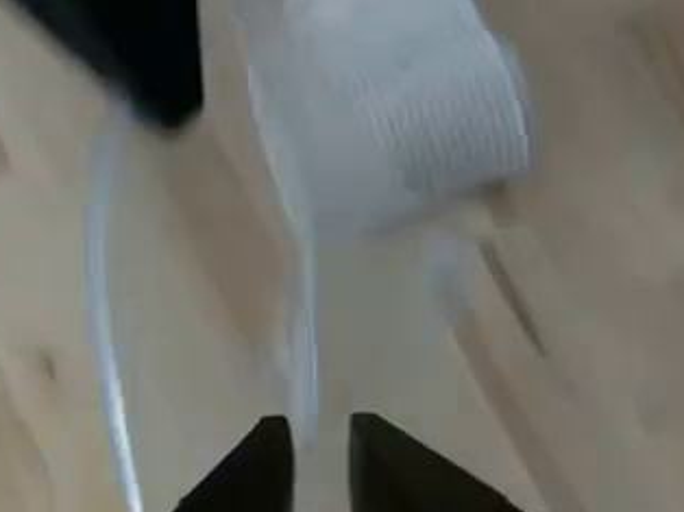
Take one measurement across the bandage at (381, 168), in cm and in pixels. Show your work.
Actual size: about 9.6 cm
Endpoints: (275, 184), (532, 146)
Apparent size = sqrt((532 - 275)^2 + (184 - 146)^2) = 260 px
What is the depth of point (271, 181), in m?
0.281
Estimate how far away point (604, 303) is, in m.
0.252
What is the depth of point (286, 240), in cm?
27.9
